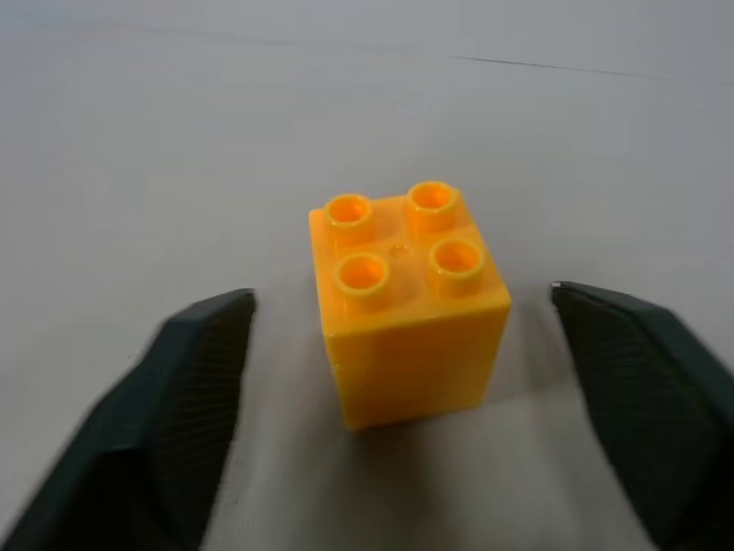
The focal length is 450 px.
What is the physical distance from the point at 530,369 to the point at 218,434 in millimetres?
71

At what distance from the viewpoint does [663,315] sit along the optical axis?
70 mm

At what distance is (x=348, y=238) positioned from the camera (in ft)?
0.288

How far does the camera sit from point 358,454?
0.096 meters

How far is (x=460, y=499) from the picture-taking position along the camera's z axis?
9.0cm

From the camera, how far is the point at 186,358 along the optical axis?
0.066 m

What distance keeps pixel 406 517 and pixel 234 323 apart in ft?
0.166

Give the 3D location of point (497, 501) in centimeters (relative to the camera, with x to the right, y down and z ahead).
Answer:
(2.6, 4.5, 9.0)

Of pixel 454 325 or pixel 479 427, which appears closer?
pixel 454 325

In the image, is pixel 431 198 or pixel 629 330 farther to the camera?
pixel 431 198

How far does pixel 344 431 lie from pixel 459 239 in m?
0.048

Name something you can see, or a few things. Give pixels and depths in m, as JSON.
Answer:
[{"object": "orange-yellow cube", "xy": [406, 304], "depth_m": 0.079}]

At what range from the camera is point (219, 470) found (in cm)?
7.5

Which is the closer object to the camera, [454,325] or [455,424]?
[454,325]

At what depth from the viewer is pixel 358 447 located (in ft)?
0.316

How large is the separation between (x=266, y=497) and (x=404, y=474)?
28 millimetres

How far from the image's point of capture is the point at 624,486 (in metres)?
0.072

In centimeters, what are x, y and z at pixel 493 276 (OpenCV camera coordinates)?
(2.3, 0.0, 8.1)
